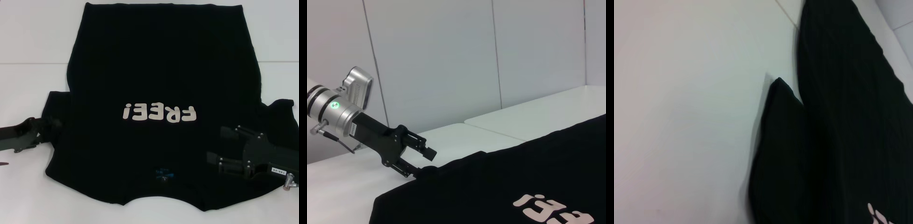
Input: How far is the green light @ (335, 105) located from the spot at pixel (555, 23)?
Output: ~82.8 centimetres
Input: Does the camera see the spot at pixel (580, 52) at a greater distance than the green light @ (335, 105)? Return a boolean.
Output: True
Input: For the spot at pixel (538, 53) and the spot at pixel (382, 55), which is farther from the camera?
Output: The spot at pixel (538, 53)
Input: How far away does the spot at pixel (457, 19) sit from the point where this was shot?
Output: ~88.8 centimetres
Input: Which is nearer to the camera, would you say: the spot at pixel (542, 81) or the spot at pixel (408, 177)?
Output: The spot at pixel (408, 177)
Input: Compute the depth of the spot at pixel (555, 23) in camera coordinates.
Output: ~104.5 centimetres
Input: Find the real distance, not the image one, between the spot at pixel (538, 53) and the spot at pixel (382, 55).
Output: ~54.0 centimetres
